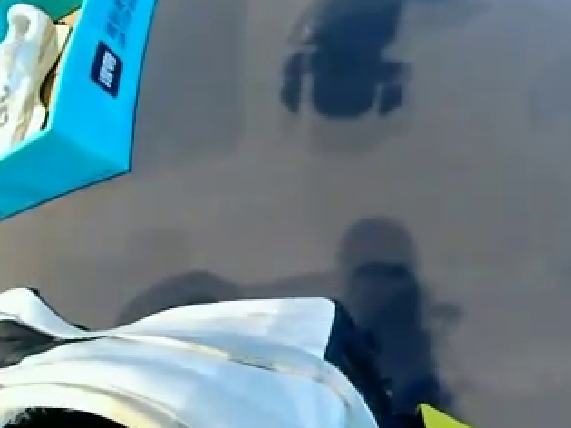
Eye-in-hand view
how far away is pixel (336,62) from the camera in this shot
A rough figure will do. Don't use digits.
forty-one centimetres

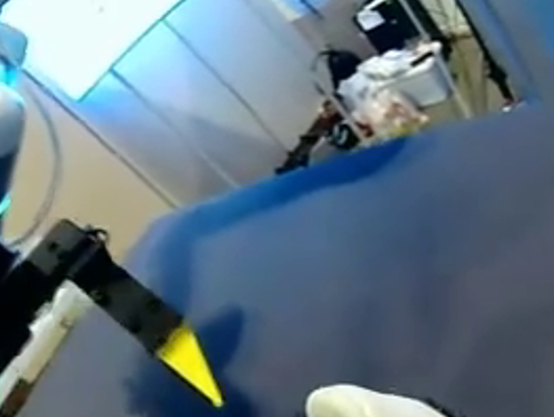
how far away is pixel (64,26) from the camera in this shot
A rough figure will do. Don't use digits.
one hundred sixty-nine centimetres

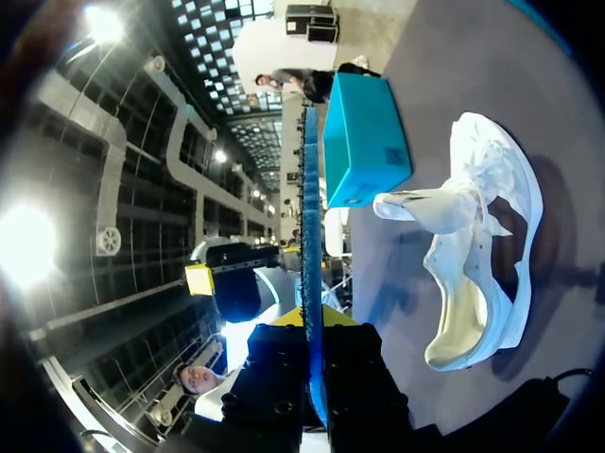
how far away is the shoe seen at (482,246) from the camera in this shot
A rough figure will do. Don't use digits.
twelve centimetres

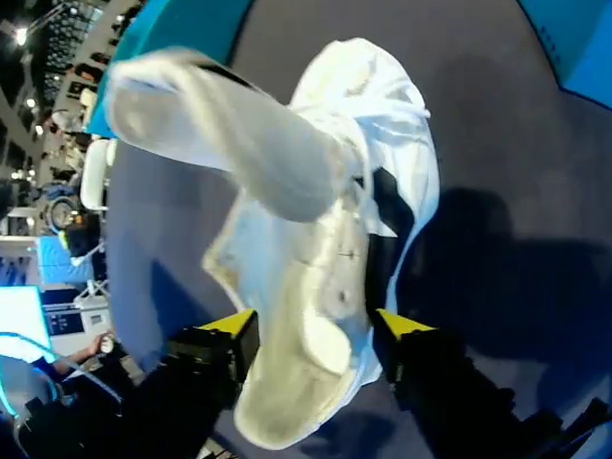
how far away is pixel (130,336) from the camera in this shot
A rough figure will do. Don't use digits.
fifty centimetres

